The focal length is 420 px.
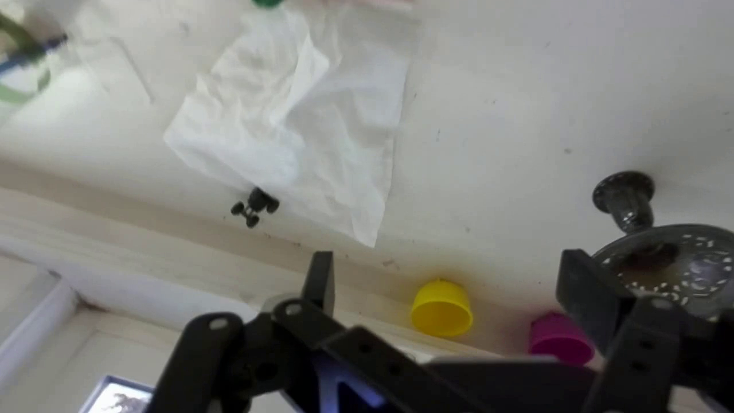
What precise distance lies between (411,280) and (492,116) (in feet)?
0.626

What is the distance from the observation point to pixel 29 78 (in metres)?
0.305

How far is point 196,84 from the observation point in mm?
312

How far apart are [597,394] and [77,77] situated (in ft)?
1.293

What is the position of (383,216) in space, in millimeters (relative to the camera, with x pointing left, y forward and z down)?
(-12, 370, 6)

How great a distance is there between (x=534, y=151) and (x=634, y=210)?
0.076m

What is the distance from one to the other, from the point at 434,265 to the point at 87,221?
1.136ft

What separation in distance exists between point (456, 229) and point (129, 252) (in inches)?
11.54

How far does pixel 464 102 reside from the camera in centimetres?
28.8

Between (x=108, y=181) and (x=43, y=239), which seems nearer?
(x=43, y=239)

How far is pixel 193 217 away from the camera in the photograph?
413 millimetres

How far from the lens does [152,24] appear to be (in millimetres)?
291

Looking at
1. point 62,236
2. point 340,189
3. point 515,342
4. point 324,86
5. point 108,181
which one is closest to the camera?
point 324,86

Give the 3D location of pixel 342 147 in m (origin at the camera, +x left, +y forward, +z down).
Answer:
(0.021, 0.318, -0.047)

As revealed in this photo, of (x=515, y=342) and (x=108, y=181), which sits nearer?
(x=108, y=181)

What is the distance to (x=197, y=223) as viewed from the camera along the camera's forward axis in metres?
0.418

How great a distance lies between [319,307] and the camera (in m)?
0.124

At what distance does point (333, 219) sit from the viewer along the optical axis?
37.6cm

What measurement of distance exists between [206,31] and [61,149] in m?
0.207

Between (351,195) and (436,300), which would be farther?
(436,300)

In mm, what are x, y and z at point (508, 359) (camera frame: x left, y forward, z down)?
(-32, 98, 35)

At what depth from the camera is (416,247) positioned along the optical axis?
38.9cm

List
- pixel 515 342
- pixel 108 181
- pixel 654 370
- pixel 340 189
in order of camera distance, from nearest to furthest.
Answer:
1. pixel 654 370
2. pixel 340 189
3. pixel 108 181
4. pixel 515 342
